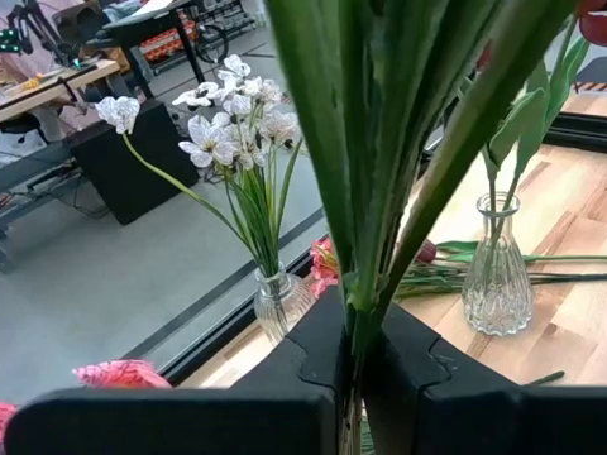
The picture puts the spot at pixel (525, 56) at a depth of 0.06 m.
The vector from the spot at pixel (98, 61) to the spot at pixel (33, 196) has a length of 1.03 m.
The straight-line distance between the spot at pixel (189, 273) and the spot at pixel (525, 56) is 2.10 m.
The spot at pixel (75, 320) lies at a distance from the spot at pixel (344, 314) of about 2.27 m.
